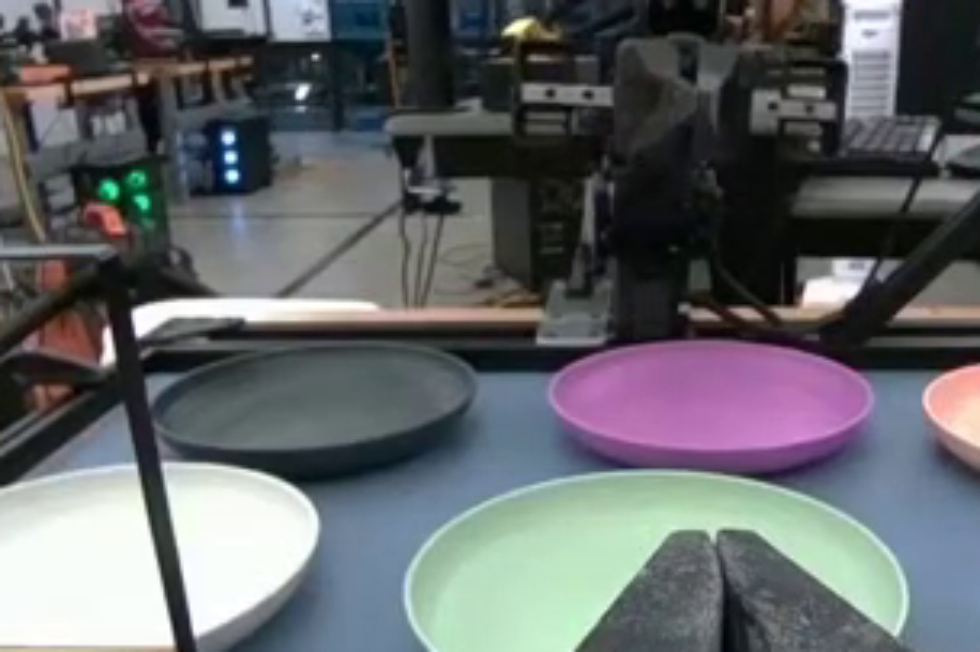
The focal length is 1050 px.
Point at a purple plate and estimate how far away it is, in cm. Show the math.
Position in the image: (724, 406)
Endpoints: (550, 396), (867, 415)
Size in the image = √((867 - 550)² + (415 - 396)²) = 318 px
Actual size ≈ 19.2 cm
Distance = focal length · actual size / size in the image = 1050 · 19.2 / 318 = 63.4 cm
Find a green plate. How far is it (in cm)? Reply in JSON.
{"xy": [518, 576], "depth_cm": 44.8}
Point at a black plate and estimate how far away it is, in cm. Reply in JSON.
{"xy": [326, 409], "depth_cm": 64.7}
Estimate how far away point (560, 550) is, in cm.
46.8
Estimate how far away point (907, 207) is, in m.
1.023
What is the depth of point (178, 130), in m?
4.666
